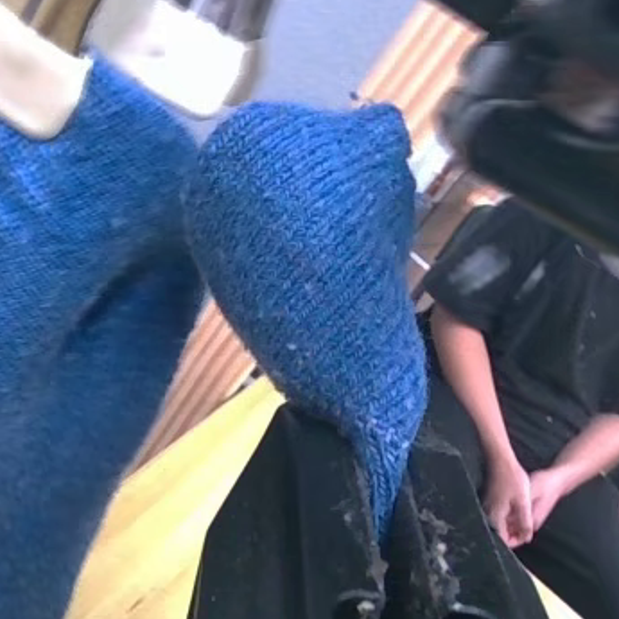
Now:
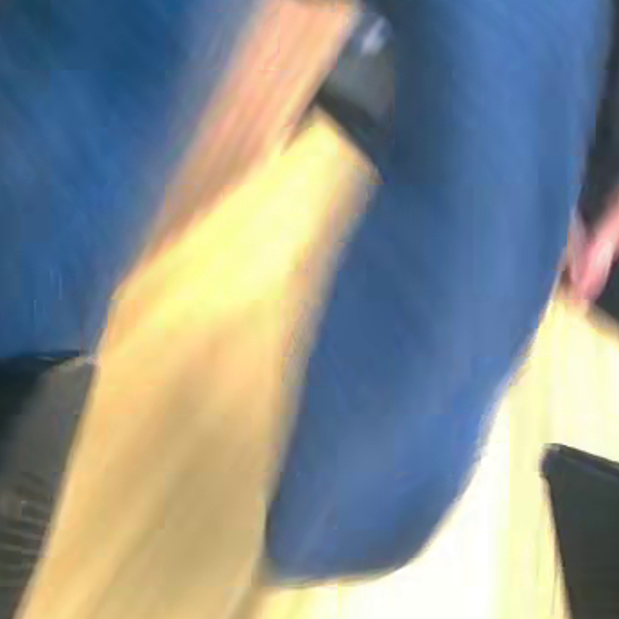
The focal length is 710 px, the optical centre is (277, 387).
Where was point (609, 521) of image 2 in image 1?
on the gripper
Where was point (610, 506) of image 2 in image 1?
on the gripper
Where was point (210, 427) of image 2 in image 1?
out of view
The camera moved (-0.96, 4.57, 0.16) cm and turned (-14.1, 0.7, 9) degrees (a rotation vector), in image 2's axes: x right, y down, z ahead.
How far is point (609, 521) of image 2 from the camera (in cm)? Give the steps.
Match in image 1: it moves with the camera, so can't triangulate
Depth: about 9.2 cm
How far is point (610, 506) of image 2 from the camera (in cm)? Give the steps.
Match in image 1: it moves with the camera, so can't triangulate
Depth: about 9.2 cm
